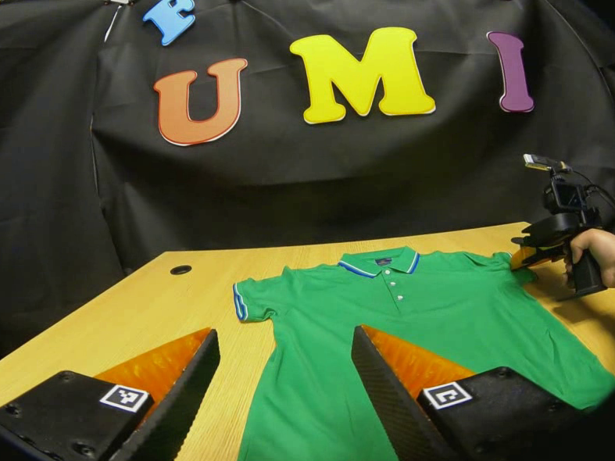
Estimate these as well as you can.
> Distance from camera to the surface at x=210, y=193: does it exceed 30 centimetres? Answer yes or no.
yes
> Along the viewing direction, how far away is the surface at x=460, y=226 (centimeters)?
~62.9 centimetres
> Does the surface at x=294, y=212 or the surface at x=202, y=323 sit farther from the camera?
the surface at x=294, y=212
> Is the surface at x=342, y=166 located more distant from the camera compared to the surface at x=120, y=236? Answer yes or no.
no
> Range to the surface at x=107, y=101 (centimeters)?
~52.3 centimetres
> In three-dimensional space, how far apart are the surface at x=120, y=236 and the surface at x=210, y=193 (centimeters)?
~41.0 centimetres
